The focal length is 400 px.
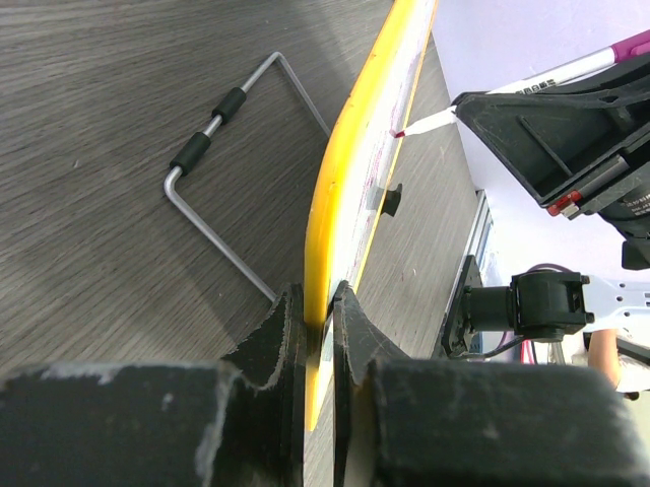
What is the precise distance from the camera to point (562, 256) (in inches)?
31.69

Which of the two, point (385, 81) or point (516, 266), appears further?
point (516, 266)

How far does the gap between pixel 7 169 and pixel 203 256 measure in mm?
93

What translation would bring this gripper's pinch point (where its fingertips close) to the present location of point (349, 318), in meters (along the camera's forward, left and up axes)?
(-0.043, -0.010, -0.001)

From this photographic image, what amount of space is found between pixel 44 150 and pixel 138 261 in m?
0.059

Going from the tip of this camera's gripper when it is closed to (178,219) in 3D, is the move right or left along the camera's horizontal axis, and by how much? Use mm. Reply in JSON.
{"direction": "left", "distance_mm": 73}

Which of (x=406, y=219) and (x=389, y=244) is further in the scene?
(x=406, y=219)

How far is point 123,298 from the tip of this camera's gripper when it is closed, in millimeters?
92

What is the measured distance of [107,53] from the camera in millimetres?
184

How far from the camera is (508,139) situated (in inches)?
9.65

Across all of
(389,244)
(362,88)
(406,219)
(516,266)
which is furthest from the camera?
(516,266)

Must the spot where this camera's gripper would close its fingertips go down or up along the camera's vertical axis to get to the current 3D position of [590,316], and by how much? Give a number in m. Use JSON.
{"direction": "down", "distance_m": 0.065}

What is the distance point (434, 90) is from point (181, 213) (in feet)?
1.692

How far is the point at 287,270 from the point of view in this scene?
0.892 ft

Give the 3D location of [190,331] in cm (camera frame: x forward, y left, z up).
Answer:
(20.4, 6.9, -4.4)

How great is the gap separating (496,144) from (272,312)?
201 mm

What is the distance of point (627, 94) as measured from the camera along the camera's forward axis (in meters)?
0.218

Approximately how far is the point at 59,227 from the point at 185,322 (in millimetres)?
73

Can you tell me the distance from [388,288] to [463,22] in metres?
0.484

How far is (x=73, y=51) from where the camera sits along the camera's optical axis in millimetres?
171

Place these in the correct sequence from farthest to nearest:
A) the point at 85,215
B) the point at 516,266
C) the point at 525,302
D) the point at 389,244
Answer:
the point at 516,266
the point at 525,302
the point at 389,244
the point at 85,215

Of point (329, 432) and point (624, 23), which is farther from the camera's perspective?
point (624, 23)

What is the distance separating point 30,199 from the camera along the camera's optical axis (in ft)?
0.499

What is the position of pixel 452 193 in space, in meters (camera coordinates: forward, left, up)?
(0.617, -0.196, 0.081)

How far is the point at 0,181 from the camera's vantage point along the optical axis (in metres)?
0.145

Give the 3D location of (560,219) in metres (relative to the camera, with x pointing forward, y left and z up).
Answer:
(0.765, -0.453, 0.051)

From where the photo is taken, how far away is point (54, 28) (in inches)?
6.54
